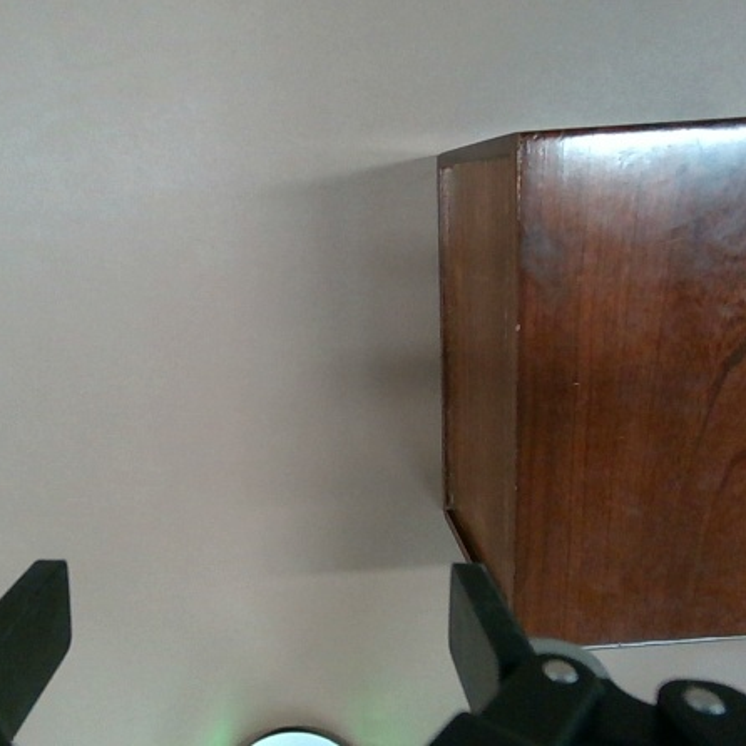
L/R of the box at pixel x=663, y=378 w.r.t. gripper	Right.
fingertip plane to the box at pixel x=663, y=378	24 cm.
